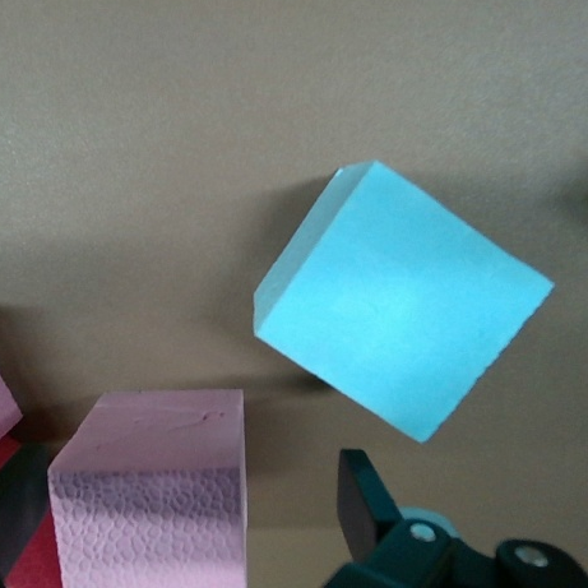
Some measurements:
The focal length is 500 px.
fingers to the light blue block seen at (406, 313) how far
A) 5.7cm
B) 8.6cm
B
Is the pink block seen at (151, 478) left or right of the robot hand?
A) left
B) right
A
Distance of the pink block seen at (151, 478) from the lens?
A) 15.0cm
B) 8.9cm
A
